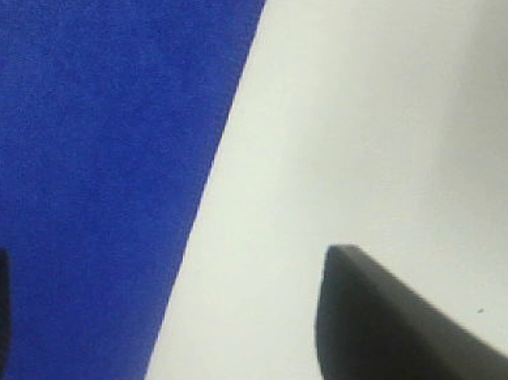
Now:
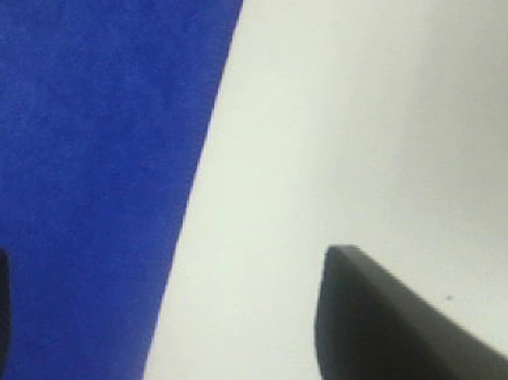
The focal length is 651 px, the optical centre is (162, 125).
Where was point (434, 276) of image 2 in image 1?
[463, 283]
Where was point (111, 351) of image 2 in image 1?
[113, 343]
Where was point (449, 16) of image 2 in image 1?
[502, 5]
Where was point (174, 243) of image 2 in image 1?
[185, 234]
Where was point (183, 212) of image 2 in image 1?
[197, 202]
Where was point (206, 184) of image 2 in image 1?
[223, 174]
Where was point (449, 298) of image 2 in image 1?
[478, 307]
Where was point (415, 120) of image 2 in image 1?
[456, 117]
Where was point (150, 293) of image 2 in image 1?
[158, 285]
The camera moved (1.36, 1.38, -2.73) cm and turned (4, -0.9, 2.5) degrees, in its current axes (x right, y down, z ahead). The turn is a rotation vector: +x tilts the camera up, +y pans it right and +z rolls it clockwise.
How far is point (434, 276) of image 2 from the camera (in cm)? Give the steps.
In image 1: (463, 283)
Lens distortion: small
Corrected for the turn = (463, 283) rotated by (-4, 0.9, -2.5) degrees = (489, 319)
Shift in x = 489 − 434 = 55 px
Pixels from centre = 489 − 162 = 327 px
Depth = (focal length × move right − pixels from centre × move ahead) / shift = (651 × 1.36 − 327 × (-2.73)) / 55 = (885.36 − (-892.71)) / 55 = 1778.07 / 55 = 32.3 cm
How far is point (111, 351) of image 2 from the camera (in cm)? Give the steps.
In image 1: (113, 343)
Lens distortion: small
Corrected for the turn = (113, 343) rotated by (-4, 0.9, -2.5) degrees = (133, 396)
Shift in y = 396 − 351 = 45 px
Pixels from centre = 396 − 125 = 271 px
Depth = (focal length × move down − pixels from centre × move ahead) / shift = (651 × 1.38 − 271 × (-2.73)) / 45 = (898.38 − (-739.83)) / 45 = 1638.21 / 45 = 36.4 cm
